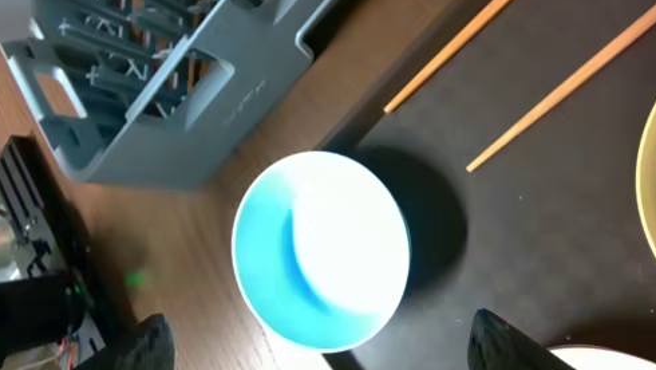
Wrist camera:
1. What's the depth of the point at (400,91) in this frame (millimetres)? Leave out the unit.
288
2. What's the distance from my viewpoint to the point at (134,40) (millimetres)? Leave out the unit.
380
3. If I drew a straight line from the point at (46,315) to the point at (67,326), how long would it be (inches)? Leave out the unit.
0.9
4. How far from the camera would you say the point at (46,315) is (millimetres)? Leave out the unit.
363
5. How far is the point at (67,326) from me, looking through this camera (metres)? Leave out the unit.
0.380
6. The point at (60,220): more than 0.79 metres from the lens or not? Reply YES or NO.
NO
